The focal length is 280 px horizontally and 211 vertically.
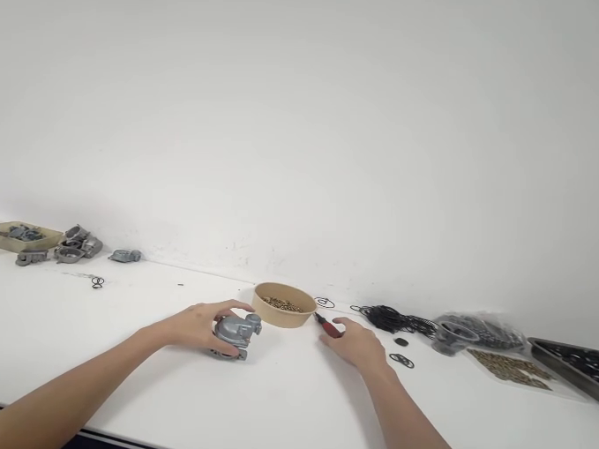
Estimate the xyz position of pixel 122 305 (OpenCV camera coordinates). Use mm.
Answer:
(-359, 222, 488)

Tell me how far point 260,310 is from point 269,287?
0.117 m

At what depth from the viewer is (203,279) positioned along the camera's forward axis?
0.697 m

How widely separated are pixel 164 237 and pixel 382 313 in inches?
24.14

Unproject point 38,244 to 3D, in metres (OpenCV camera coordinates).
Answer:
(-0.663, 0.066, 0.554)

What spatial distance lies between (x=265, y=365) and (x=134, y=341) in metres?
0.232

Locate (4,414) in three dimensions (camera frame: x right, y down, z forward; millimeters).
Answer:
(-285, 251, 196)

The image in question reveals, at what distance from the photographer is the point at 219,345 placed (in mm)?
388

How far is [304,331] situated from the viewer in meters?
0.606

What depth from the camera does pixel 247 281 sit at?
2.477 ft

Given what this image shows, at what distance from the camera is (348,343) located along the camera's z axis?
0.521m

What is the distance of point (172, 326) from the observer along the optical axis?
36.1cm

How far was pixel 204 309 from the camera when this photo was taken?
0.409 meters

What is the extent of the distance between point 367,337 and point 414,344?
23.6 cm

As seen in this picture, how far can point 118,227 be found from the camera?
714 mm

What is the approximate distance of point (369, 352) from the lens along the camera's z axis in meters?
0.494

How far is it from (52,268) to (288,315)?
22.11 inches
